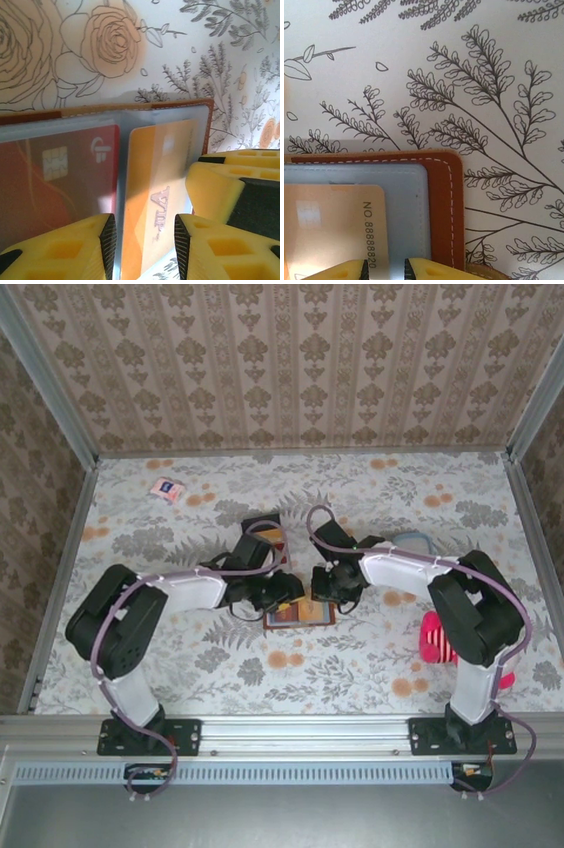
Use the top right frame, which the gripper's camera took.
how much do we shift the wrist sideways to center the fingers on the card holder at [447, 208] right 0.019 metres
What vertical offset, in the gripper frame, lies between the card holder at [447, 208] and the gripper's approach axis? up 0.022 metres
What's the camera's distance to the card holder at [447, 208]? roughly 0.087 metres
